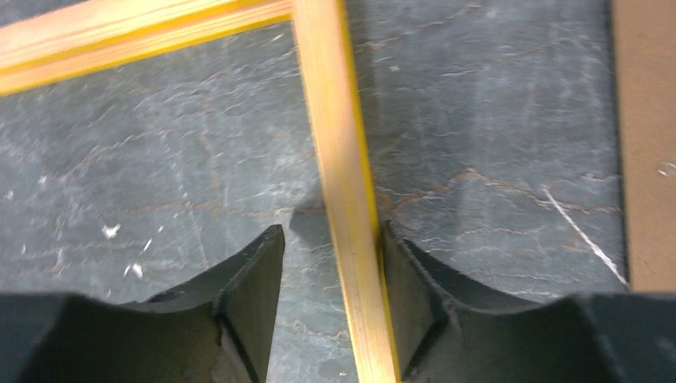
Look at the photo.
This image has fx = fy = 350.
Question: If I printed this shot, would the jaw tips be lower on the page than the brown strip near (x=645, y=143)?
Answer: yes

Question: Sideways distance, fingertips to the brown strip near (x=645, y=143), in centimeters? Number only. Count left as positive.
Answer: -11.2

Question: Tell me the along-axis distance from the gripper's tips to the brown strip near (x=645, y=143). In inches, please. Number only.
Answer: 0.4

